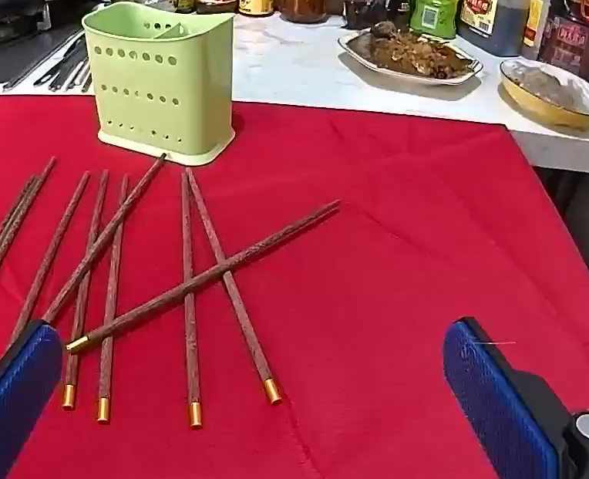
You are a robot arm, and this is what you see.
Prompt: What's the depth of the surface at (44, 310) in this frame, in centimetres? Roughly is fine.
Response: About 31 cm.

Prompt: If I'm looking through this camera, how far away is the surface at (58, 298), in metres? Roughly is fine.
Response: About 0.31 m.

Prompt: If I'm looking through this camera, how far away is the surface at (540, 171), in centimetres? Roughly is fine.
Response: About 63 cm.

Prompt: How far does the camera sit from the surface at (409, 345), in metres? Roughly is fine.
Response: About 0.32 m.

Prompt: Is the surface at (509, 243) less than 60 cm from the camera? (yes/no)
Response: Yes.

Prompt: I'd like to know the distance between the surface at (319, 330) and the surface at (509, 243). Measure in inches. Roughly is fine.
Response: About 8 in.

